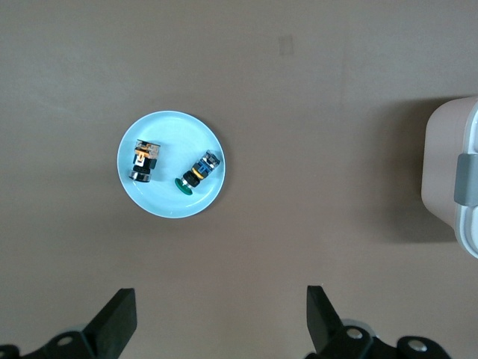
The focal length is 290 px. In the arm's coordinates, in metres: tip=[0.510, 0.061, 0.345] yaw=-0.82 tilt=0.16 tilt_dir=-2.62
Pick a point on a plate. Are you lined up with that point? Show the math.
Plate: pixel (168, 203)
Where the gripper would land: (242, 169)
Error right in the picture: about -0.135 m
Error up in the picture: about -0.058 m
Picture right, in the arm's axes = (cos(yaw), sin(yaw)) = (cos(-0.82), sin(-0.82)) = (0.682, -0.731)
Picture up, in the arm's axes = (-sin(yaw), cos(yaw)) = (0.731, 0.682)
Move = error right * picture right + error up * picture up = -0.135 * (0.682, -0.731) + (-0.058) * (0.731, 0.682) = (-0.134, 0.059) m
Target = tip + move = (0.510, 0.061) + (-0.134, 0.059) = (0.376, 0.120) m
Length of the move = sqrt((-0.134)^2 + 0.059^2) = 0.146 m
Lined up (within 0.02 m)? 0.146 >= 0.02, so no
